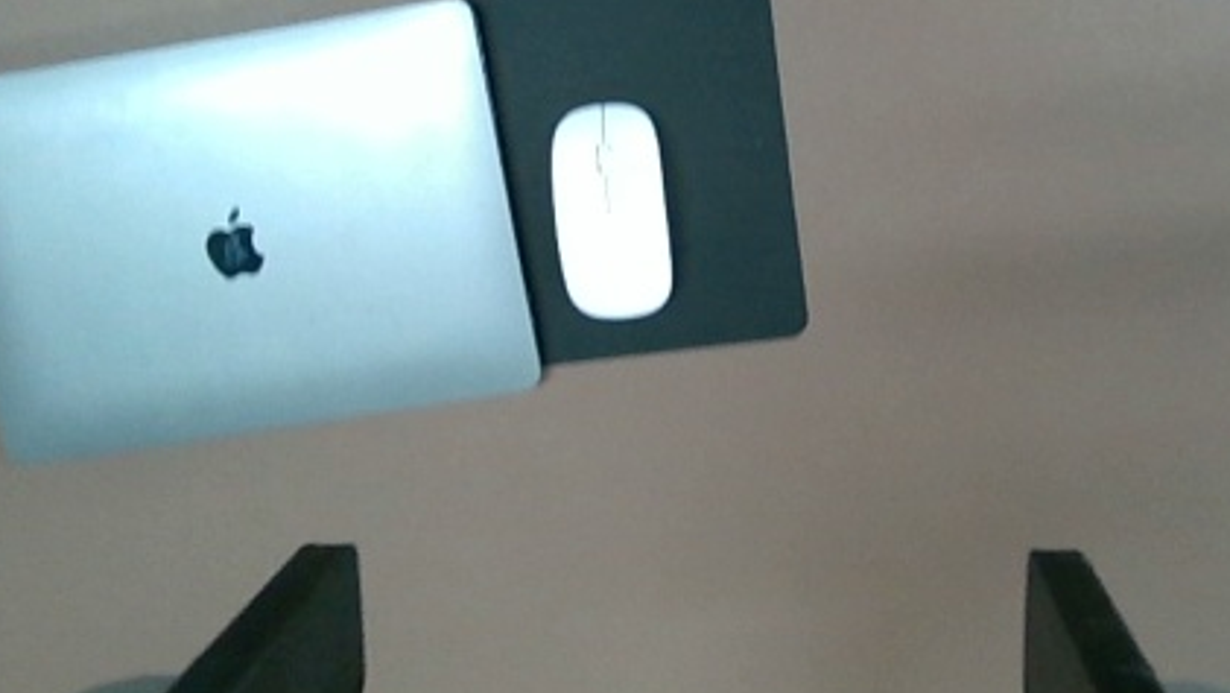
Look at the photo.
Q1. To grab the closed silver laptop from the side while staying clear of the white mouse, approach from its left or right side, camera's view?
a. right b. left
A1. b. left

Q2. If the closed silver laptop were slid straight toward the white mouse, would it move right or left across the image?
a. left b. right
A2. b. right

